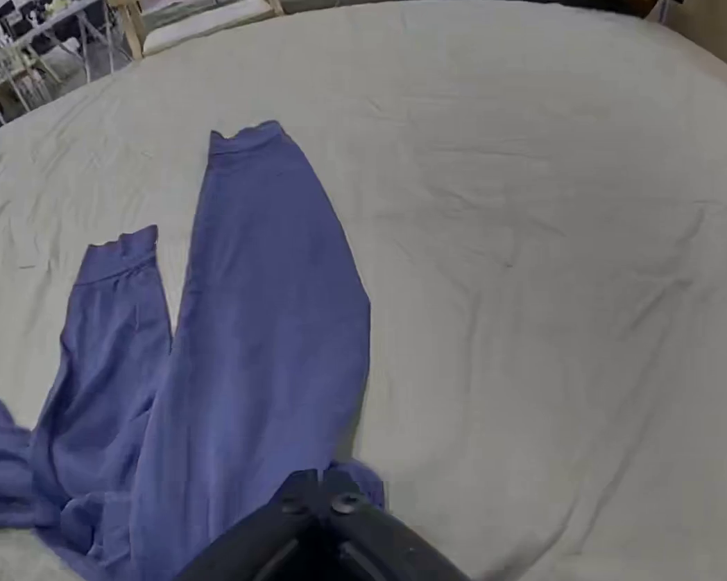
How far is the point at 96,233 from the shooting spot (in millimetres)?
343

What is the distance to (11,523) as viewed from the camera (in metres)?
0.165

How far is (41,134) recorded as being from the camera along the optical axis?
60.1 cm

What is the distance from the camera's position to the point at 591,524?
0.160 metres

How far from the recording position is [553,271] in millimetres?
257

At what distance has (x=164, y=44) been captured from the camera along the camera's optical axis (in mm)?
1037

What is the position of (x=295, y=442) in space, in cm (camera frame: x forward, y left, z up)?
(20.5, 3.7, -8.5)

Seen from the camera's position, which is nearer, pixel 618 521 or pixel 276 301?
pixel 618 521

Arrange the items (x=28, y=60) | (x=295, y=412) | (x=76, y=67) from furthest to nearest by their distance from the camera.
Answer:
1. (x=76, y=67)
2. (x=28, y=60)
3. (x=295, y=412)

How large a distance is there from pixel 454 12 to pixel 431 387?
0.777 meters

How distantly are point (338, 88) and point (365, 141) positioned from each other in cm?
14.1

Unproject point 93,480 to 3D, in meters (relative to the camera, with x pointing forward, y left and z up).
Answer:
(0.191, 0.170, -0.121)

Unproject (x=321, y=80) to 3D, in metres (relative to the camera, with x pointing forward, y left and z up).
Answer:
(0.477, 0.051, 0.281)

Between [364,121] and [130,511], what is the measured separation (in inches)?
15.83

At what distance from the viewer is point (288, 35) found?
2.134ft

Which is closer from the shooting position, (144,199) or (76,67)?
(144,199)

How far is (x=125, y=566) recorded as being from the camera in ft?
0.517

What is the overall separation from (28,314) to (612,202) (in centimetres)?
54.8

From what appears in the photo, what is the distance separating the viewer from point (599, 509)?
16.4cm

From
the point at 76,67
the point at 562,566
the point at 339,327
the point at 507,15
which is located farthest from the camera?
the point at 76,67

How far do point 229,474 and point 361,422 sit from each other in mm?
79

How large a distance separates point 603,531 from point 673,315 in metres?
0.155

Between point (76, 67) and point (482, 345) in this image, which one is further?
point (76, 67)
